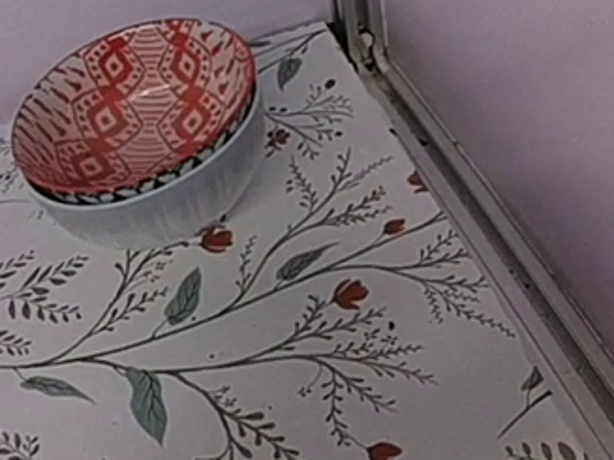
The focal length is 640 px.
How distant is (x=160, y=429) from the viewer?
9.83 inches

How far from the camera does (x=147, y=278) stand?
30.2cm

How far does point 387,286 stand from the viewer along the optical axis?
0.277 meters

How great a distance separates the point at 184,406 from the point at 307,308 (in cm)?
6.7

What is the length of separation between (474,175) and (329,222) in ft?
0.292

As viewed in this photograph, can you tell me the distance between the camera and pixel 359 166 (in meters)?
0.328

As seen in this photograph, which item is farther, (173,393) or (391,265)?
(391,265)

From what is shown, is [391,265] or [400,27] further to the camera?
[400,27]

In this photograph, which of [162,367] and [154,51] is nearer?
[162,367]

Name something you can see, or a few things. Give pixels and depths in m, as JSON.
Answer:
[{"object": "patterned bowl", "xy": [136, 119], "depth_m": 0.324}]

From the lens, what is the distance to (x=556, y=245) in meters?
0.294

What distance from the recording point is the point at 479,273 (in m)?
0.273

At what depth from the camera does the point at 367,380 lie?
0.250 metres

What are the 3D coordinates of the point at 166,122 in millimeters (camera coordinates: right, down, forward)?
(-73, -54, 323)

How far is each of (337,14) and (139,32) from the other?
18.2 centimetres

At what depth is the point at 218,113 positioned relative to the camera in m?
0.312

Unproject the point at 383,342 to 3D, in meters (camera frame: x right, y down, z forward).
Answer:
(0.031, 0.046, 0.260)

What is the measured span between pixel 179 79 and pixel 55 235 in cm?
10.7
